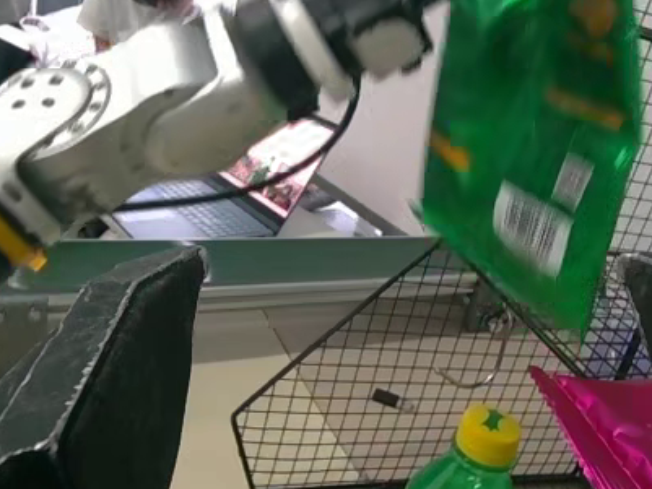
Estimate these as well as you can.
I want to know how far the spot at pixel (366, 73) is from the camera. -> 242 millimeters
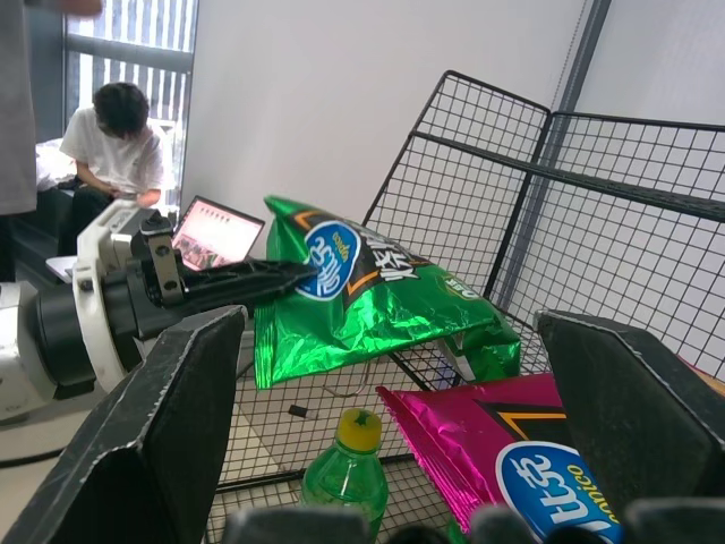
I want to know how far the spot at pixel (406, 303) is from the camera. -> 210 millimeters
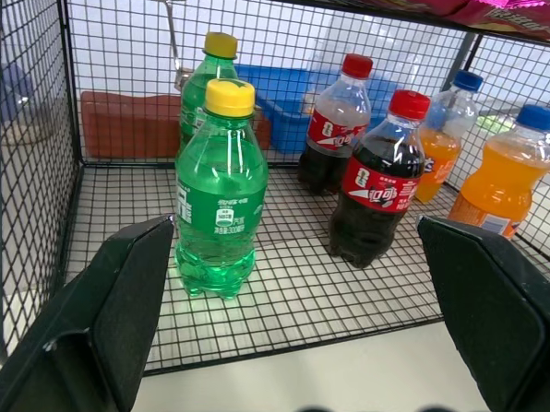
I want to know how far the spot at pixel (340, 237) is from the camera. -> 329 millimeters
